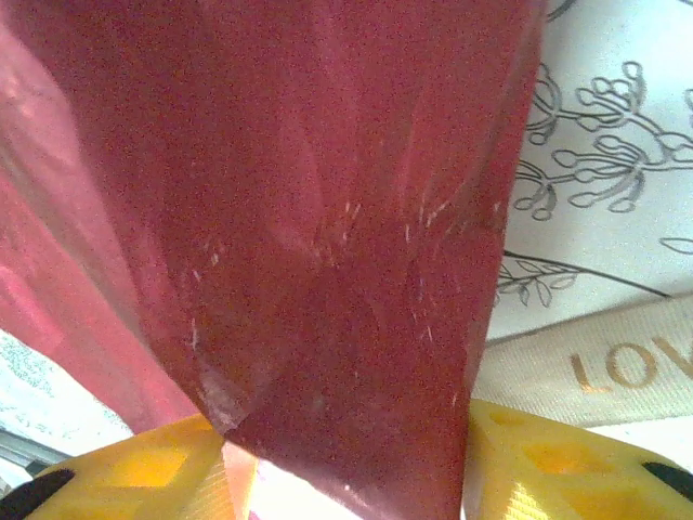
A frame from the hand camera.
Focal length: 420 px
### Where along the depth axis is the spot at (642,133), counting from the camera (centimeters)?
7.2

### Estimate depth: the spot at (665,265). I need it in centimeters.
8.1

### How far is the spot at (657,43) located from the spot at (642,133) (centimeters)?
1.4

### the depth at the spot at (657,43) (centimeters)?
6.5

